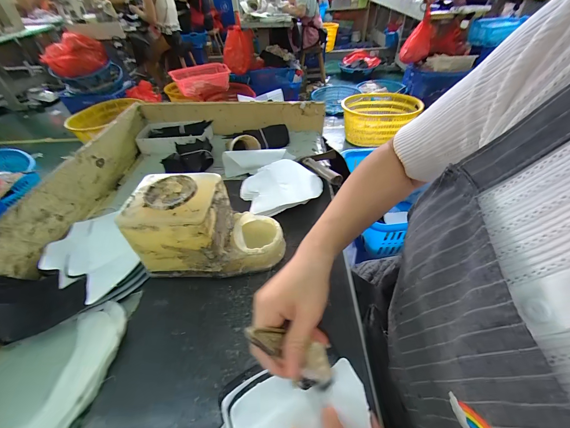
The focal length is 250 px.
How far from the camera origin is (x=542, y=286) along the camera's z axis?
141 millimetres

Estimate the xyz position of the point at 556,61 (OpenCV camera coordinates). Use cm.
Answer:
(17.1, -9.6, 16.0)

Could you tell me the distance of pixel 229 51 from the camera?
243.9 cm

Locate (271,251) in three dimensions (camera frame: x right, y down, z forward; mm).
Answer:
(-20, 53, 365)

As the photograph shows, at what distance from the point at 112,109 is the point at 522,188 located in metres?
2.926

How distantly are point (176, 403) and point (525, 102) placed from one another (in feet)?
1.337

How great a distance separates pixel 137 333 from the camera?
326 millimetres

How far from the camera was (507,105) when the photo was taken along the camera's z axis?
0.187m

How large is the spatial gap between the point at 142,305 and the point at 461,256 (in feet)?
1.262

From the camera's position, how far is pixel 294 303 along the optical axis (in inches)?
8.98

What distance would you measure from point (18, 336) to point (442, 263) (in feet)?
1.645

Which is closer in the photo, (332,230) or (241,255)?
(332,230)

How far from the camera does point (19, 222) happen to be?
401mm

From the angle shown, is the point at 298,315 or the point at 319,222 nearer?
the point at 298,315

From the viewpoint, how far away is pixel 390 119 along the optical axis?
6.905 ft

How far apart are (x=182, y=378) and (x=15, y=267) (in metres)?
0.340

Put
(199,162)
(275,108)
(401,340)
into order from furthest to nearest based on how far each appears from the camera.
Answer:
(275,108), (199,162), (401,340)

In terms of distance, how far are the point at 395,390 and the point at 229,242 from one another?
27.8 cm

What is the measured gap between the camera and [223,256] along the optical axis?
0.359m

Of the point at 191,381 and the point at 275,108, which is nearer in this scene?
the point at 191,381

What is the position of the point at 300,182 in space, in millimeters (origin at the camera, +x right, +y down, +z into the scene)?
(32, -63, 516)

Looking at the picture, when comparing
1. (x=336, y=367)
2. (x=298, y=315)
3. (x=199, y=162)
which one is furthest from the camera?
(x=199, y=162)

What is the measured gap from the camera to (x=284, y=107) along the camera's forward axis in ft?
2.408
